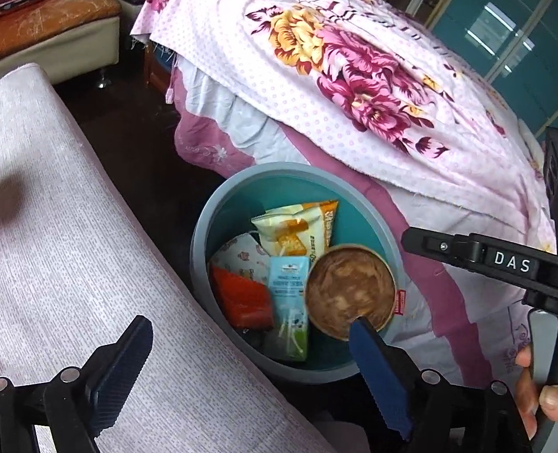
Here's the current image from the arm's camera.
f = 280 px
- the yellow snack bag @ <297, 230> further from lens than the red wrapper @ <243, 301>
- Yes.
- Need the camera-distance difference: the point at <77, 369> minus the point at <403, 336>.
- Approx. -13.0 inches.
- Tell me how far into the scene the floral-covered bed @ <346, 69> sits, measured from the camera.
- Approx. 11.2 inches.
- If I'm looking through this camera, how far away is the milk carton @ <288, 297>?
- Approx. 11.8 inches.
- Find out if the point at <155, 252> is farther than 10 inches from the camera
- No.
